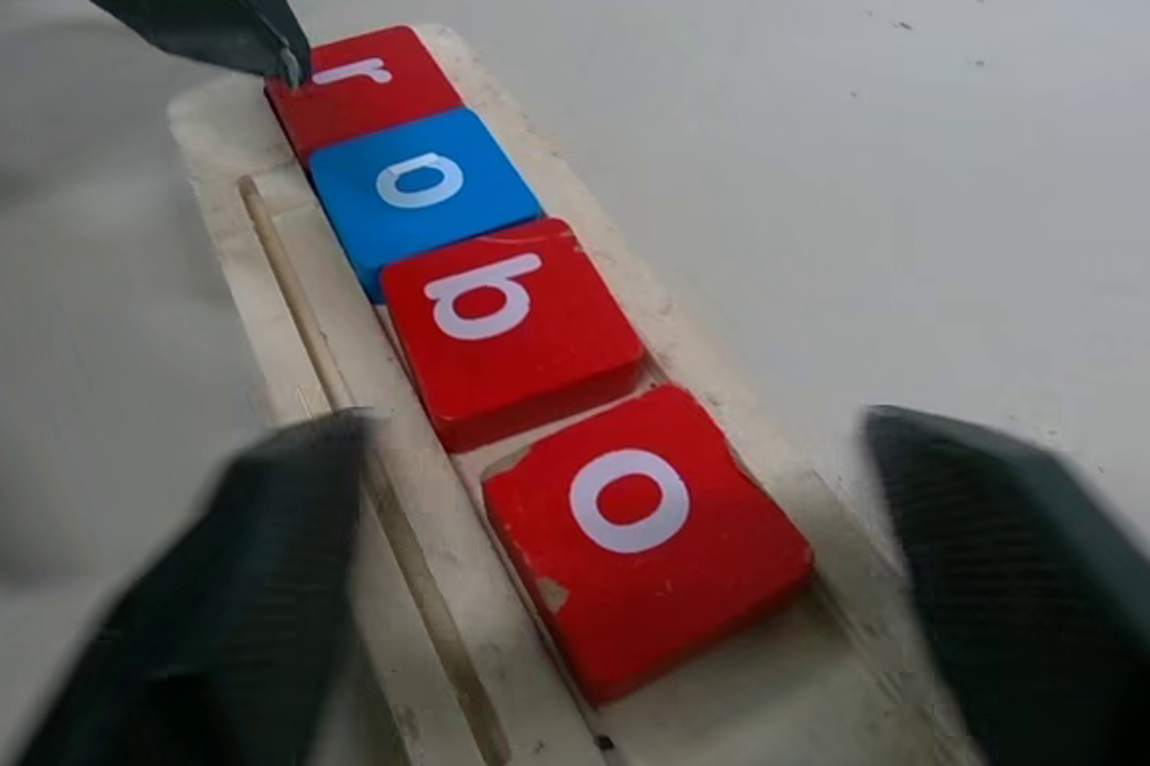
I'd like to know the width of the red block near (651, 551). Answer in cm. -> 3.0 cm
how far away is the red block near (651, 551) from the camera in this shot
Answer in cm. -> 9.0 cm
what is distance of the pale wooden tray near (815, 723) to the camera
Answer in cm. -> 8.4 cm
